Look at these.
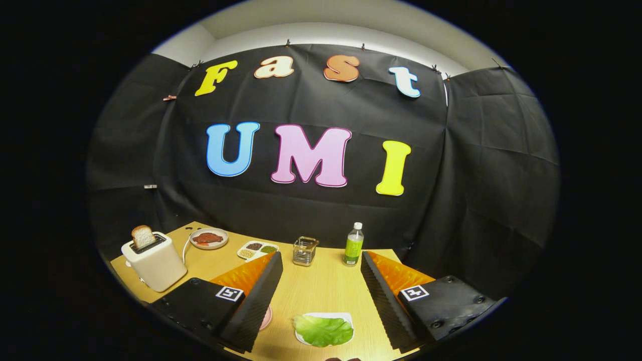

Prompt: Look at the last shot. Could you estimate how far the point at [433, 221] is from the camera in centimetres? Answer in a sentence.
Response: The camera depth at the point at [433, 221] is 75.4 centimeters.

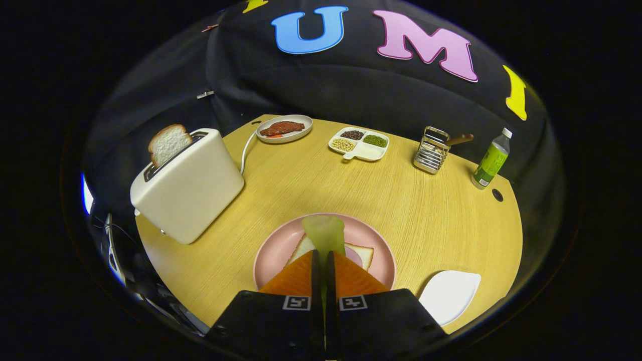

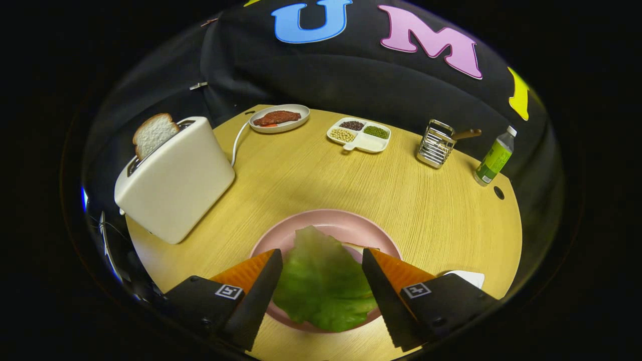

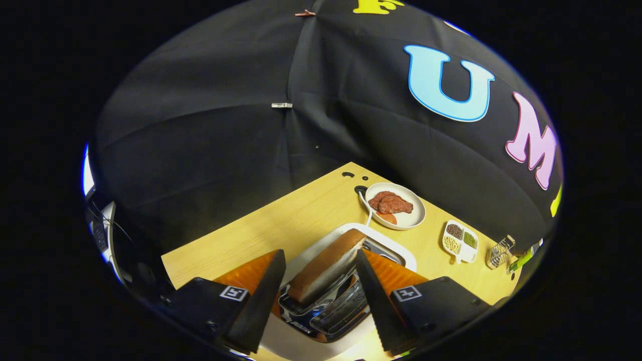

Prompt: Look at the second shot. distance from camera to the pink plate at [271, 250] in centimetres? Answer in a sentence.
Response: The distance between the lens and the pink plate at [271, 250] is 21.9 centimeters.

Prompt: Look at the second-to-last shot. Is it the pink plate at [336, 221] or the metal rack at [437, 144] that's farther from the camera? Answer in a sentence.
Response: Measured from the camera, the farther of the pink plate at [336, 221] and the metal rack at [437, 144] is the metal rack.

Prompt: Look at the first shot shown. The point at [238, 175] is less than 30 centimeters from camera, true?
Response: no

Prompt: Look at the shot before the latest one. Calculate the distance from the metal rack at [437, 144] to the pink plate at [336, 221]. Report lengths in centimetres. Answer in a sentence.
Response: distance from the metal rack at [437, 144] to the pink plate at [336, 221] is roughly 30.9 centimeters

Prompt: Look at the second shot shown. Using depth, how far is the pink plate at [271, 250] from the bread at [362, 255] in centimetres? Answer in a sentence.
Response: The distance from the pink plate at [271, 250] to the bread at [362, 255] is 13.3 centimeters.

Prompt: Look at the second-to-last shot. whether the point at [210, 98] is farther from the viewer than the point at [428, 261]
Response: yes

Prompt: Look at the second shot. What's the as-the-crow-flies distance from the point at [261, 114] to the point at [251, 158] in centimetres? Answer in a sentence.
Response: Going straight from the point at [261, 114] to the point at [251, 158] covers 50.2 centimeters.

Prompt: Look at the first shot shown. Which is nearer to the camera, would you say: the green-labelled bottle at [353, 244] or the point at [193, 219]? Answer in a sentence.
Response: Comparing the green-labelled bottle at [353, 244] with the point at [193, 219], the nearer to the camera is the green-labelled bottle at [353, 244].

